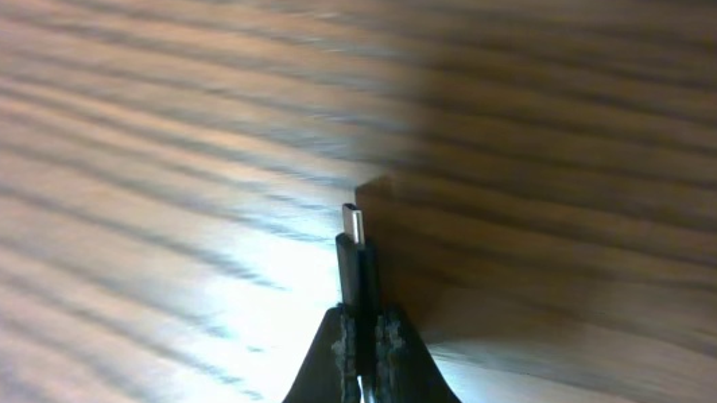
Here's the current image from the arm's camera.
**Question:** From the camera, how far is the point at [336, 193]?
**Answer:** 9 centimeters

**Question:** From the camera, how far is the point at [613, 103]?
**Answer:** 8 centimeters

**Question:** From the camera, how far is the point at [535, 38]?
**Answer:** 8 centimeters

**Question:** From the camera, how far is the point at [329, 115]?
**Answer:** 9 centimeters

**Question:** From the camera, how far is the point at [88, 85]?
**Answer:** 10 centimeters

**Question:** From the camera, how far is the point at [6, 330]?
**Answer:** 13 centimeters

